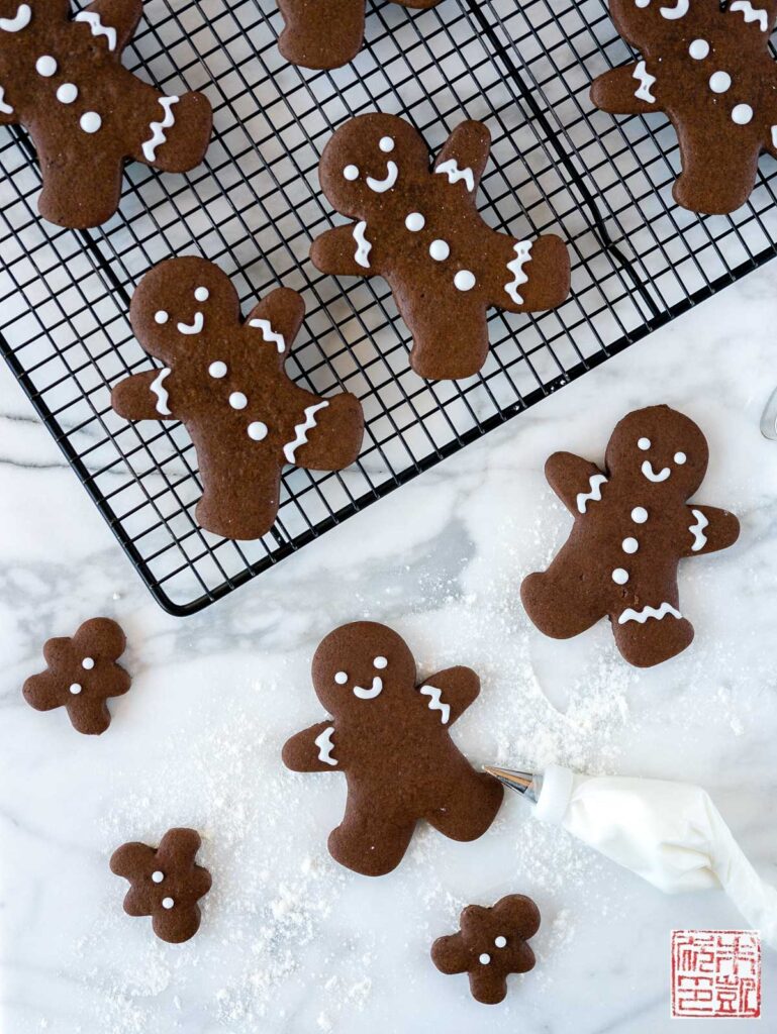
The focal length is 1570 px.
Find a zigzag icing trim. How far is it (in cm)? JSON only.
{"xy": [160, 128], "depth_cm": 59.4}
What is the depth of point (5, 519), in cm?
65.2
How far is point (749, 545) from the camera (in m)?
0.66
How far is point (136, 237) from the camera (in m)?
0.62
